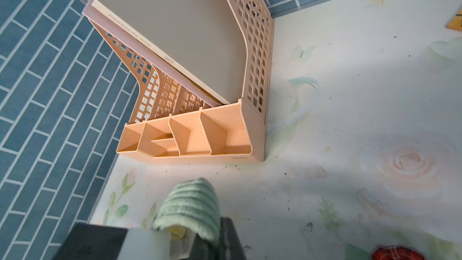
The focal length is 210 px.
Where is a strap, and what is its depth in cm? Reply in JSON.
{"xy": [193, 206], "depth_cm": 8.5}
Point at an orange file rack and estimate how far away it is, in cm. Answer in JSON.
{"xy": [258, 127], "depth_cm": 36.8}
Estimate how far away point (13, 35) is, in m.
0.537
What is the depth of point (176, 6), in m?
0.304
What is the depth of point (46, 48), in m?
0.590
